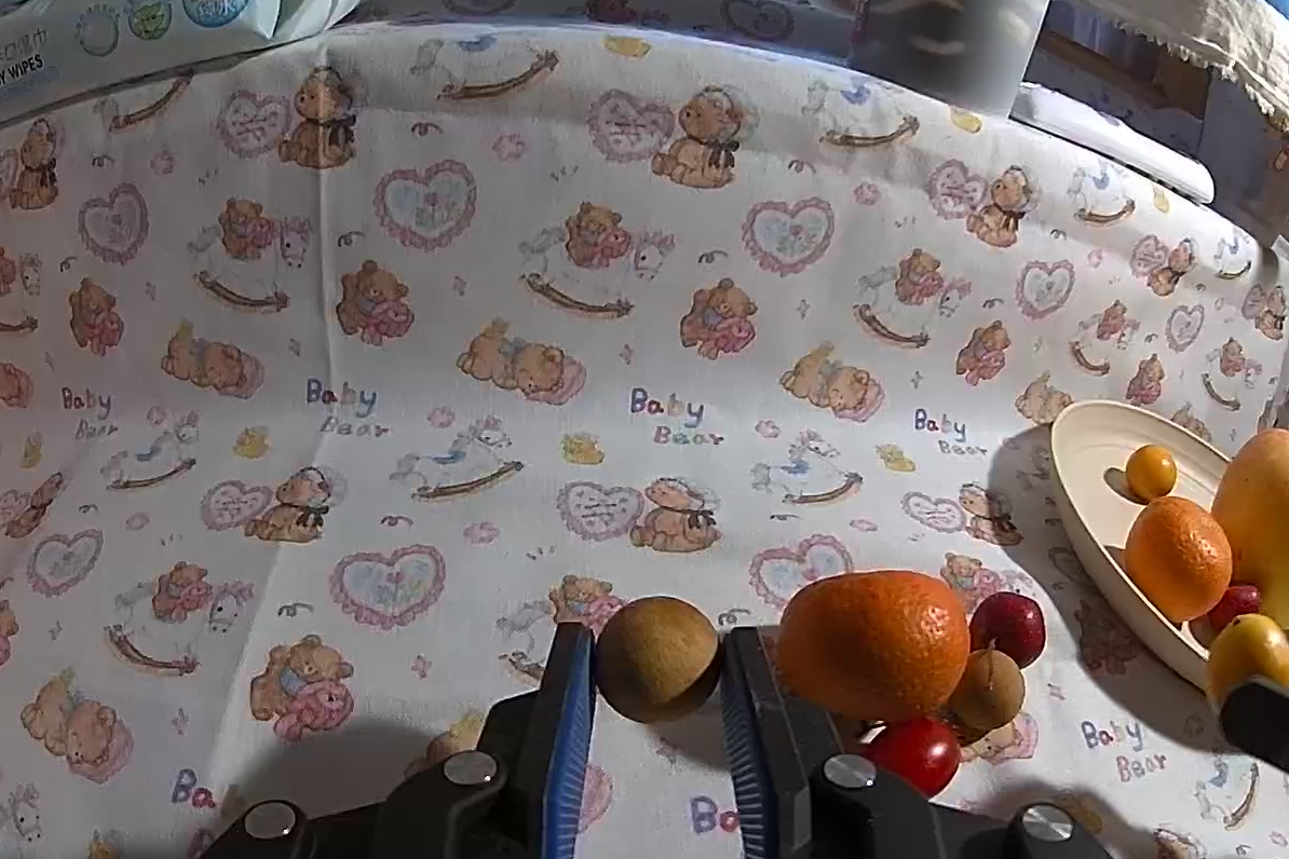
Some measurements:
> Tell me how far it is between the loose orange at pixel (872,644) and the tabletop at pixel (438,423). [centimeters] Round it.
18 centimeters.
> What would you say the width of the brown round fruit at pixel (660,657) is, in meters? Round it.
0.02 meters.
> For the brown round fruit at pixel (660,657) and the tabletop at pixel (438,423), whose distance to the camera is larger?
The tabletop.
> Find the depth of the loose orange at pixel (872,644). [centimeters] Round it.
14 centimeters.
